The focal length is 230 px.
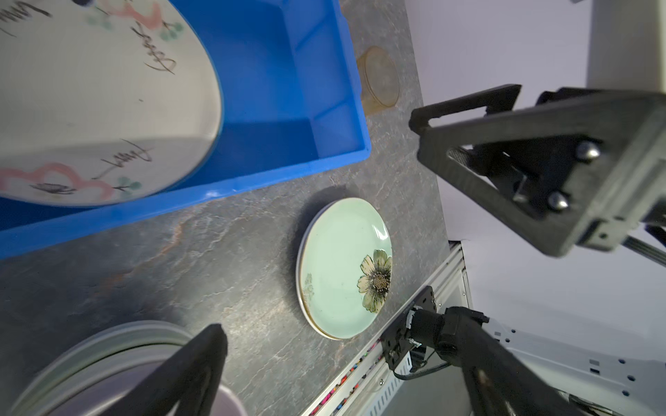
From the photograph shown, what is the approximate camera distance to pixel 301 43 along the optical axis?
1.081 feet

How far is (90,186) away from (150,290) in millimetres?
102

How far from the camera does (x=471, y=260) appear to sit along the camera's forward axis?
0.687 m

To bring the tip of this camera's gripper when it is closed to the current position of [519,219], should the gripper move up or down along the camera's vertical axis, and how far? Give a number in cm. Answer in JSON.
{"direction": "up", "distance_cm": 4.4}

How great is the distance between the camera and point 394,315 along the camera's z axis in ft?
1.570

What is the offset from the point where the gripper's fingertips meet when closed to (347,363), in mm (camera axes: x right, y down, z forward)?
(18, 193, 290)

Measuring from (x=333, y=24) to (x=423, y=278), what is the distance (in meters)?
0.505

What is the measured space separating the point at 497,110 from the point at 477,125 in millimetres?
101

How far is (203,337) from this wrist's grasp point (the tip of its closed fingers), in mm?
48

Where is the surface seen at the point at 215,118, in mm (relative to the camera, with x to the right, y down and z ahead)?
(-127, -84, 245)

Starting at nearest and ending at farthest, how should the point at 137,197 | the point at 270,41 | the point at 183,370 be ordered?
the point at 183,370
the point at 137,197
the point at 270,41

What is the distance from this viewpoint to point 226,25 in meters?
0.287

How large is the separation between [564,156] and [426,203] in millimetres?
509

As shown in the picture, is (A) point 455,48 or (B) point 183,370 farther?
(A) point 455,48

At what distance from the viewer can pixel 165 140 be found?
224mm

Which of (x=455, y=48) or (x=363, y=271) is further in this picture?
(x=455, y=48)

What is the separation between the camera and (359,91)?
300 mm

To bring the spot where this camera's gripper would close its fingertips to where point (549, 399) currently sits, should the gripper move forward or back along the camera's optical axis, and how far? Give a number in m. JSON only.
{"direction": "back", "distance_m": 0.035}

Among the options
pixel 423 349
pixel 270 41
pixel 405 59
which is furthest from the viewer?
pixel 405 59

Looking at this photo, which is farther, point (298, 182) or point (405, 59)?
point (405, 59)

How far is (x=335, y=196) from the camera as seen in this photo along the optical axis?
1.284 ft

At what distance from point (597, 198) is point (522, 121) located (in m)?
0.041

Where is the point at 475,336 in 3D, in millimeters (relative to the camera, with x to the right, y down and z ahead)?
(50, 44, 84)

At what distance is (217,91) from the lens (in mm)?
248

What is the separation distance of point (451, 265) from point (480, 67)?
471mm

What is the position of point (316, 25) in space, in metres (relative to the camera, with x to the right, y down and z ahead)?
(-0.027, -0.218, 0.304)

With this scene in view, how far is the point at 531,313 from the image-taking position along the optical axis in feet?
2.059
